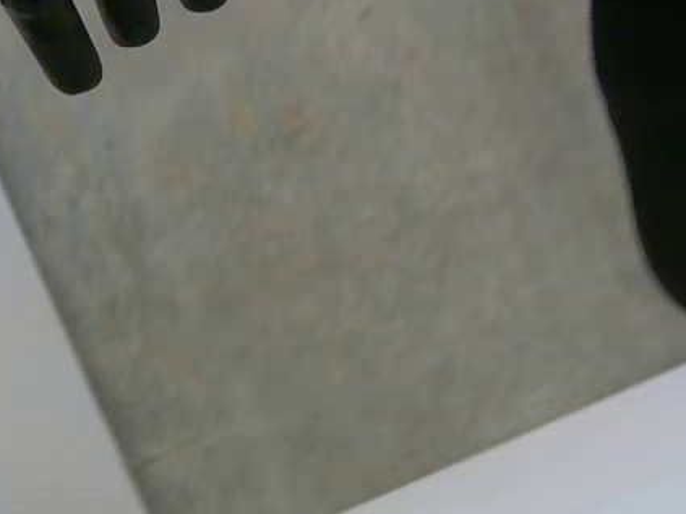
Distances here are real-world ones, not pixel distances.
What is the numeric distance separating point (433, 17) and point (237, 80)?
0.727 ft

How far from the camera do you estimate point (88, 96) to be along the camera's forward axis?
2.199 ft

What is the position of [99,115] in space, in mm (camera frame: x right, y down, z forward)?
(-262, -152, 670)

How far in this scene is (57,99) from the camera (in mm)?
667

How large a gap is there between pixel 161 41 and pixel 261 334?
0.34 meters

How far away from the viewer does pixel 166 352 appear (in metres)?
0.69

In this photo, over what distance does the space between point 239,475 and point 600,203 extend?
495mm

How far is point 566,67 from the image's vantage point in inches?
27.00

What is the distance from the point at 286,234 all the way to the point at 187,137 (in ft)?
0.49

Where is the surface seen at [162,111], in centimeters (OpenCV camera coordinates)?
(-19.4, -15.7, 67.3)

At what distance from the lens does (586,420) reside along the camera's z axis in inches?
26.69

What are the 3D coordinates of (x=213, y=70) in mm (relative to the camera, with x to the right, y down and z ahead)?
(-140, -201, 673)

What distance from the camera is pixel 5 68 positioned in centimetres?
66.2

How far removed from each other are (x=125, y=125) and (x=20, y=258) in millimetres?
177

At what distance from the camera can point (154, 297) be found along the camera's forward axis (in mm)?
685

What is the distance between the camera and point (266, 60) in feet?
2.21

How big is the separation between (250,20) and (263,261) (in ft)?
0.85

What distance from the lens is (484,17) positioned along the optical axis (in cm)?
67.9
